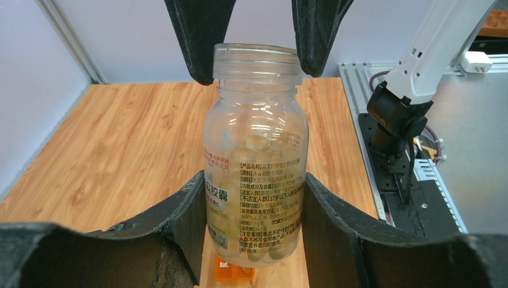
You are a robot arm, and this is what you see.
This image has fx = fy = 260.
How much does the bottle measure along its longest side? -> 9.7 centimeters
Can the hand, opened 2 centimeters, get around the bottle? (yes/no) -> no
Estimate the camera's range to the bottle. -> 10.3 centimeters
